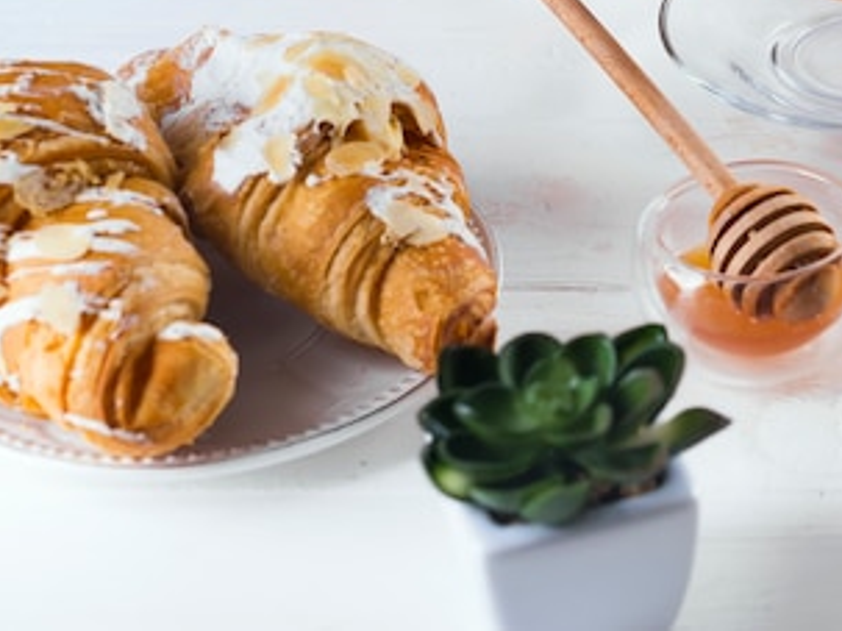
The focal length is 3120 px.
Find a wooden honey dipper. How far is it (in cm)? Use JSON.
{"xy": [737, 207], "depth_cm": 86.8}
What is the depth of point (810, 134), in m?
0.971
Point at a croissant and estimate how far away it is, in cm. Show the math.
Location: (326, 184)
Edge pixels: (179, 45), (490, 340)
Size in pixels = √((490 - 179)² + (340 - 45)²) = 429 px
Real size ≈ 11.8 cm
Depth = focal length · real size / size in pixels = 3120 · 11.8 / 429 = 85.8 cm
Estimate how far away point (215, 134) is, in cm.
88.0
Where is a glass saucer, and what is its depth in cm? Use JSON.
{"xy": [815, 31], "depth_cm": 102.4}
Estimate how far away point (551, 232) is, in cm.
92.5
